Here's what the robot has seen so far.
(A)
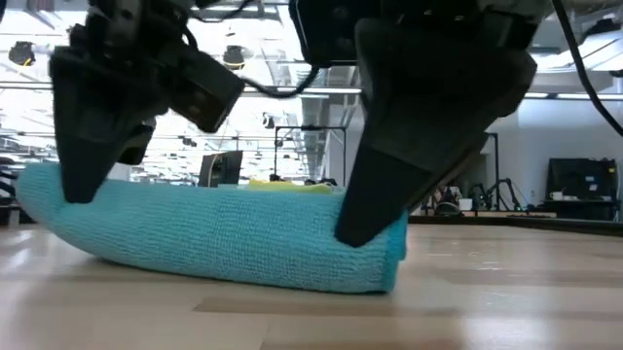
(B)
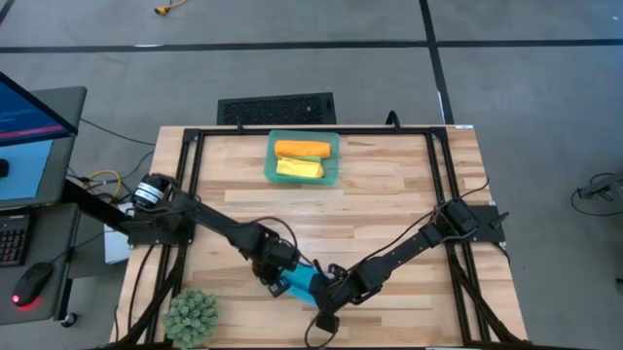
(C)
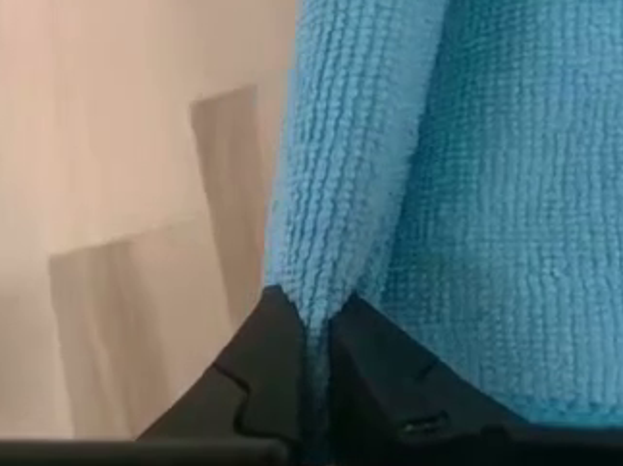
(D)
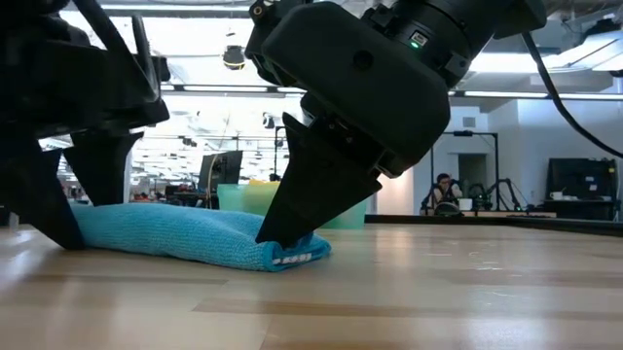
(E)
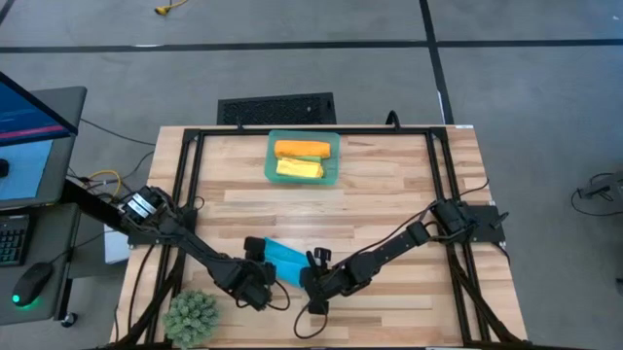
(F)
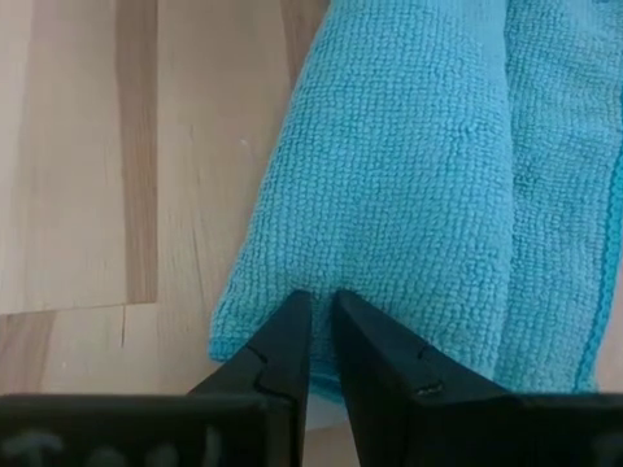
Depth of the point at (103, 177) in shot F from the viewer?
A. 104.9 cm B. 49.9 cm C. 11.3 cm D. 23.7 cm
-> C
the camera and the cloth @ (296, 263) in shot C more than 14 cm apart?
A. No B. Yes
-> A
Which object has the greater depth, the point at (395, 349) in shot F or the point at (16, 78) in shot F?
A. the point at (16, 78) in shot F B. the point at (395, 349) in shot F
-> A
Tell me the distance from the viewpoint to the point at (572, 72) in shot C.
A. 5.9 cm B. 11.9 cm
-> B
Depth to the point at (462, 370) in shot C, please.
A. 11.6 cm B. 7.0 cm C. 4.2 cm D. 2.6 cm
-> A
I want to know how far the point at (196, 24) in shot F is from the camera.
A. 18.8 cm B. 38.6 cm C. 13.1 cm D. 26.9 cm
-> C
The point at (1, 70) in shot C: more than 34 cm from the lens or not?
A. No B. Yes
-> A
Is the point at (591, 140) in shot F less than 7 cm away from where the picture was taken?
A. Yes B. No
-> B
